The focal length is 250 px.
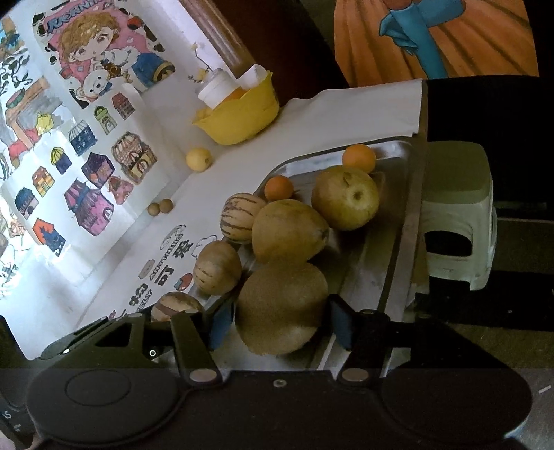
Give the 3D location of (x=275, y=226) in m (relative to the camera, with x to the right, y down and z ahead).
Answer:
(-0.003, -0.009, 0.189)

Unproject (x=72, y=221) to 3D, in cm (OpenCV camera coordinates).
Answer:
(-39.8, -3.5, 37.9)

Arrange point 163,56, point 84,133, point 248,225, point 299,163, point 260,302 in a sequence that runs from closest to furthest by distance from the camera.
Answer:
point 260,302
point 248,225
point 299,163
point 84,133
point 163,56

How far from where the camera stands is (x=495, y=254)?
2.194ft

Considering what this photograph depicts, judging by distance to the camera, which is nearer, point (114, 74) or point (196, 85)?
point (114, 74)

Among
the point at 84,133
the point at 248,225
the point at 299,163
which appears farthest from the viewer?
the point at 84,133

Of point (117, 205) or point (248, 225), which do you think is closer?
point (248, 225)

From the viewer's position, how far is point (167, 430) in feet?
0.121

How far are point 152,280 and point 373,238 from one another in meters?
0.309

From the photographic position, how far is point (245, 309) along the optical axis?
133 mm

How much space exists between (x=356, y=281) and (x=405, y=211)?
6.5cm

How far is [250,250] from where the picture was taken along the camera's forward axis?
274 mm

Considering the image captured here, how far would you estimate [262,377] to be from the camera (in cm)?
5.7

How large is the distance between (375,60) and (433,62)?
6.75 inches

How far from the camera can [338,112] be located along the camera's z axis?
0.413 meters

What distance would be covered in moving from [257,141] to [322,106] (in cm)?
15.1

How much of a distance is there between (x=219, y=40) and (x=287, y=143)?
37.3 cm

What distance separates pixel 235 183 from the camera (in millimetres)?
416

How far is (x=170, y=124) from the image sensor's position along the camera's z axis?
529mm

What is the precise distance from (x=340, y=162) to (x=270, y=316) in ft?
0.722

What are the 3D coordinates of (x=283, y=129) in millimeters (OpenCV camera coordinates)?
(7, -213, 475)

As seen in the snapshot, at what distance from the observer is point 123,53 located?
399 mm

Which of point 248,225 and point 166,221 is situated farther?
point 166,221
